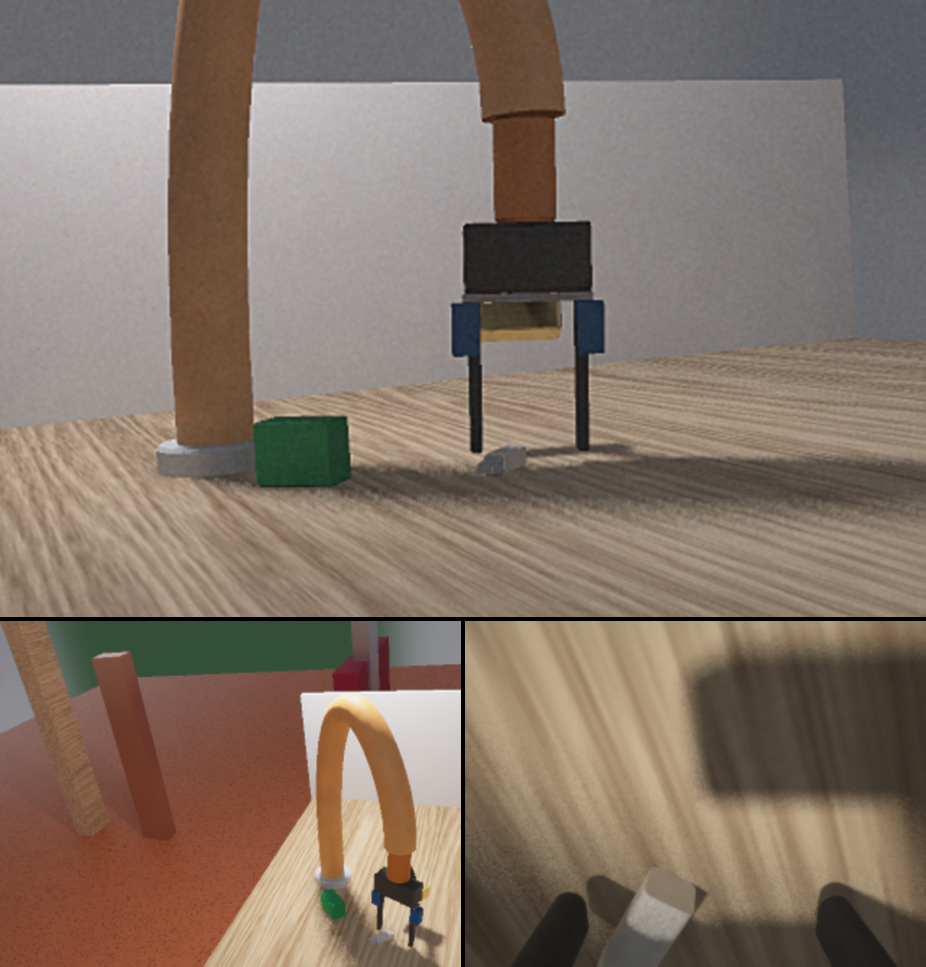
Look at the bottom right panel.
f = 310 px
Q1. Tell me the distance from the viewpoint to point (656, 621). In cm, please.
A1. 7.5

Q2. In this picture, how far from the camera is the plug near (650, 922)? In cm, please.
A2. 8.6

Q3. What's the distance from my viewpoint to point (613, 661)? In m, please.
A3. 0.078

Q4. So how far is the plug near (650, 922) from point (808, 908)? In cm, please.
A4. 5.1

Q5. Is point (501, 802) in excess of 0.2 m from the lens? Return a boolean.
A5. False

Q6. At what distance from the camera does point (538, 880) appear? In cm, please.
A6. 10.1

